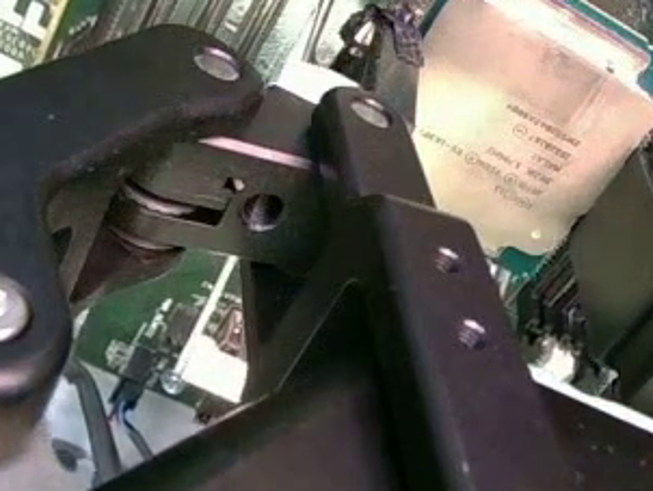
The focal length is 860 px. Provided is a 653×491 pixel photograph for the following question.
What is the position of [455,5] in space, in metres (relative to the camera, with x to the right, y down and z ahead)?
(0.021, -0.039, 0.137)

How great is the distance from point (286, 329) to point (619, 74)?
0.076 metres

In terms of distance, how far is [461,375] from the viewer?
75 millimetres

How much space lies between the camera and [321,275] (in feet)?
0.329

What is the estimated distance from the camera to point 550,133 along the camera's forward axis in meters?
0.148

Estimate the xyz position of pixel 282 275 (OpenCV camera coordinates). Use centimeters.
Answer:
(-0.6, 0.4, 11.6)

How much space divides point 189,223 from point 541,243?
3.13 inches

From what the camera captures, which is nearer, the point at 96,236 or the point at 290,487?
the point at 290,487

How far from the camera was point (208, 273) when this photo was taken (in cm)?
23.4

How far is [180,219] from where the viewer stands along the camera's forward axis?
107mm

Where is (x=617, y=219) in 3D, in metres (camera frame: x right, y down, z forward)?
(0.051, -0.004, 0.146)

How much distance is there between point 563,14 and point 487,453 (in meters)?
0.095

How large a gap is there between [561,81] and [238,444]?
0.315ft

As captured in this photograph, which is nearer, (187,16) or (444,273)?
(444,273)

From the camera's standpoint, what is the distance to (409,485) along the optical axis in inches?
2.78

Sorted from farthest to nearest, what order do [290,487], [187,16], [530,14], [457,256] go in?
[187,16], [530,14], [457,256], [290,487]

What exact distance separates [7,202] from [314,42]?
0.122 m

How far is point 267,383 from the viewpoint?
0.104 meters

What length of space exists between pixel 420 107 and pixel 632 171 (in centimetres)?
4.0

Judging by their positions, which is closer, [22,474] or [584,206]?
[22,474]

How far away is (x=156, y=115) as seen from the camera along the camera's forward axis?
0.097 metres

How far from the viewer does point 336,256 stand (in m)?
0.097

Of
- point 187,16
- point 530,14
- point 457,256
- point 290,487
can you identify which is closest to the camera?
point 290,487
